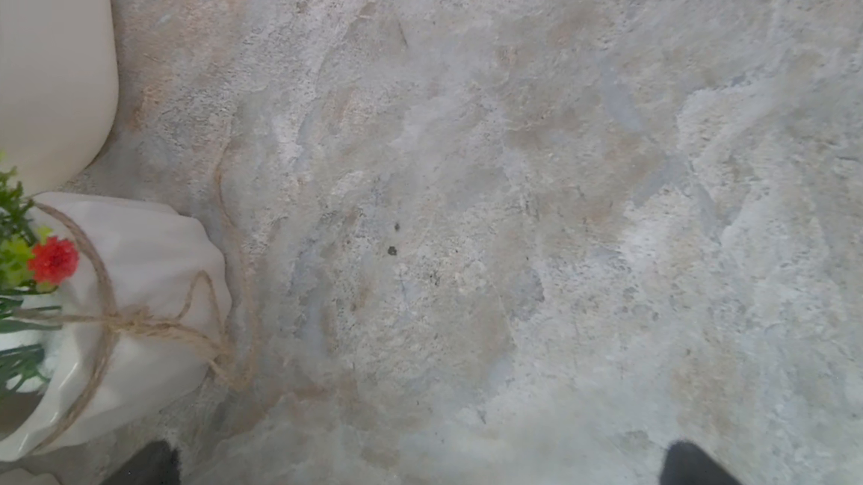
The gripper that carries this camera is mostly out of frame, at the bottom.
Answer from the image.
Input: what's the forward distance to the red-blossomed pot near (156, 249) from the fingertips along the approach axis
1: 9.6 inches 2: 2.2 inches 3: 4.6 inches
Output: 3
Input: For alignment with the red-blossomed pot near (156, 249), what lateral step should the arm take?
1: 4.6 inches left 2: 4.6 inches right
Output: 1
